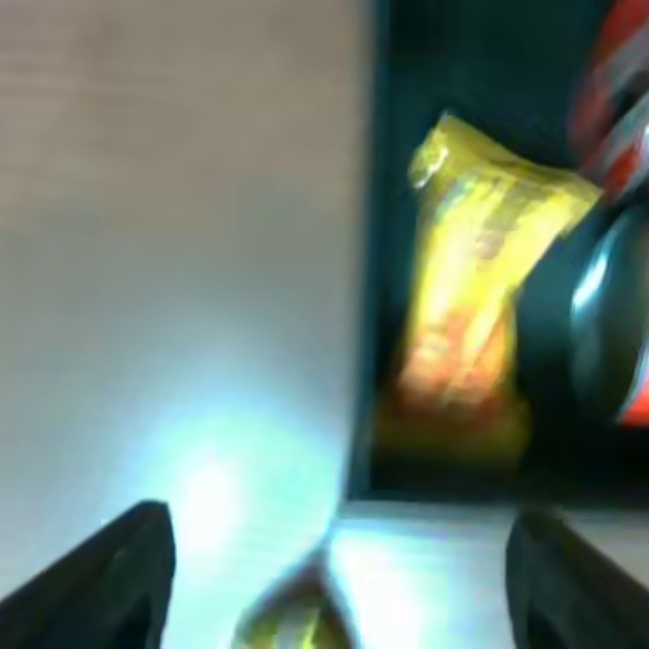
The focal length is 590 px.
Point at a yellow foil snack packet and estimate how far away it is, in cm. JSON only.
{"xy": [502, 204], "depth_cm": 21.7}
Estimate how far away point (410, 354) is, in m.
0.235
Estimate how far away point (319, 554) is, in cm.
26.4
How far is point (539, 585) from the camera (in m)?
0.080
